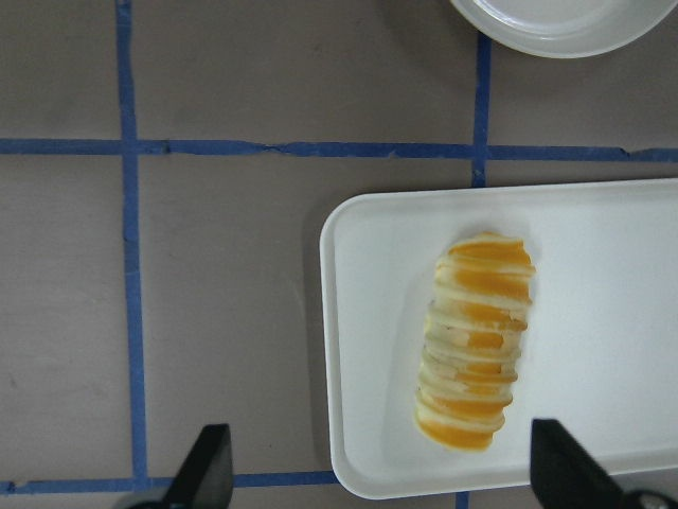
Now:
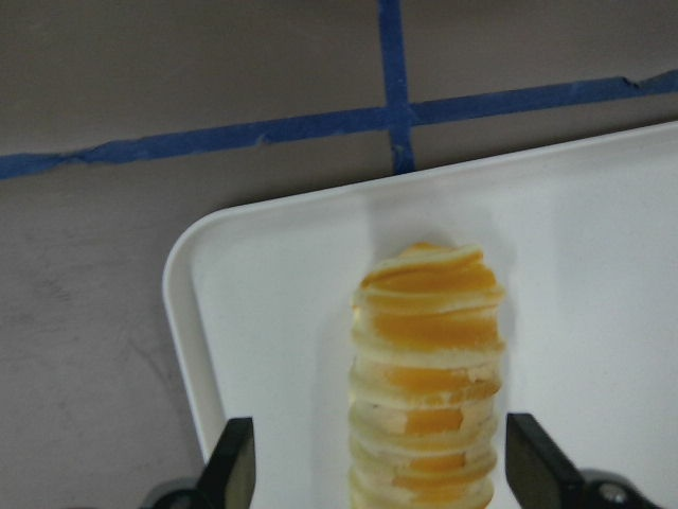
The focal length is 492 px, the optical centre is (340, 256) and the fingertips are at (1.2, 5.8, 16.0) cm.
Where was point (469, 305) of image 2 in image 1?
[516, 272]
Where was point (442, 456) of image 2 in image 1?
[488, 363]
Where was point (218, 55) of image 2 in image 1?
[375, 99]
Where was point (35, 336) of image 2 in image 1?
[227, 259]
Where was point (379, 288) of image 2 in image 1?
[461, 254]
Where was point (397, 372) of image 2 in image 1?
[468, 306]
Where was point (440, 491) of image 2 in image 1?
[483, 386]
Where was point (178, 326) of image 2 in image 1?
[323, 265]
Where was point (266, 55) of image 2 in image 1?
[404, 103]
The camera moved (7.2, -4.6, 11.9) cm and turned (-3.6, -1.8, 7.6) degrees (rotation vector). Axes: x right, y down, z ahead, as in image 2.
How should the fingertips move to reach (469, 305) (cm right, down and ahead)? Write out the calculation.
Same point in image 1: (516, 272)
Lens distortion: small
Corrected for the turn = (516, 272) rotated by (3.6, 1.8, -7.6) degrees = (532, 216)
Parallax in y = 216 - 305 = -89 px
Pixels from centre = 216 - 256 = -40 px
Depth = (focal length × move down - pixels from centre × move ahead) / parallax = (492 × (-4.6) - (-40) × 11.9) / (-89) = (-2263.2 - (-476)) / (-89) = -1787.2 / (-89) = 20.1 cm
Right of the camera = (x - centre x) × depth / focal length = (469 - 340) × 20.1 / 492 = 5.3 cm
Down from the camera = (y - centre y) × depth / focal length = (305 - 256) × 20.1 / 492 = 2.0 cm
Offset = (right, down, depth) - fingertips = (5.3, 2.0, 20.1) - (1.2, 5.8, 16.0) = (4.1, -3.8, 4.1) cm
Between the fingers? no
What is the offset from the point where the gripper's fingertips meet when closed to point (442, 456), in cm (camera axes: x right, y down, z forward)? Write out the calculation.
Same point in image 1: (488, 363)
Lens distortion: small
Corrected for the turn = (488, 363) rotated by (3.6, 1.8, -7.6) degrees = (514, 311)
Parallax in y = 311 - 456 = -145 px
Pixels from centre = 311 - 256 = 55 px
Depth = (focal length × move down - pixels from centre × move ahead) / parallax = (492 × (-4.6) - 55 × 11.9) / (-145) = (-2263.2 - 654.5) / (-145) = -2917.7 / (-145) = 20.1 cm
Right of the camera = (x - centre x) × depth / focal length = (442 - 340) × 20.1 / 492 = 4.2 cm
Down from the camera = (y - centre y) × depth / focal length = (456 - 256) × 20.1 / 492 = 8.2 cm
Offset = (right, down, depth) - fingertips = (4.2, 8.2, 20.1) - (1.2, 5.8, 16.0) = (3.0, 2.4, 4.1) cm
Between the fingers? no
